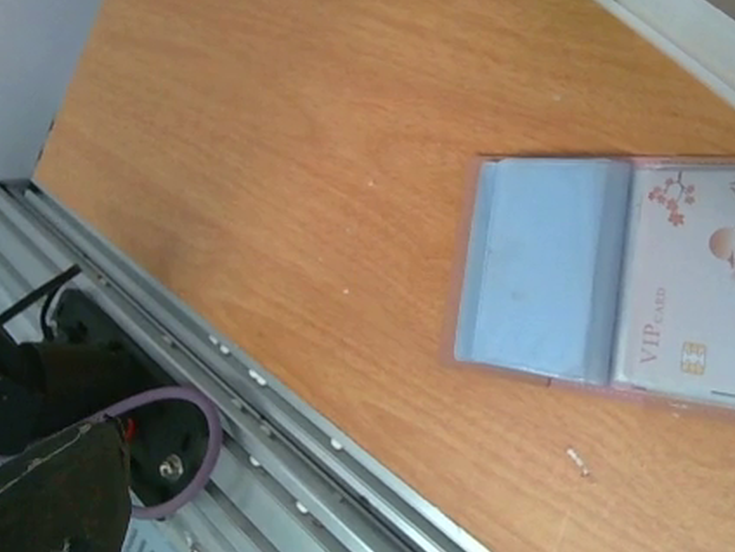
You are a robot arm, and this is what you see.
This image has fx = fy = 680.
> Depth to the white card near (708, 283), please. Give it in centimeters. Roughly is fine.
The white card near (708, 283) sits about 26cm away.
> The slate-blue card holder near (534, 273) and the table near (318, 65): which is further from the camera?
The table, I'd say.
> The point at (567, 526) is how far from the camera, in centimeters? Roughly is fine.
That's 29cm.
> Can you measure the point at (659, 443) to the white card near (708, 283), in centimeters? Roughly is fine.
7cm
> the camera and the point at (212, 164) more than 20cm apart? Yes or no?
yes
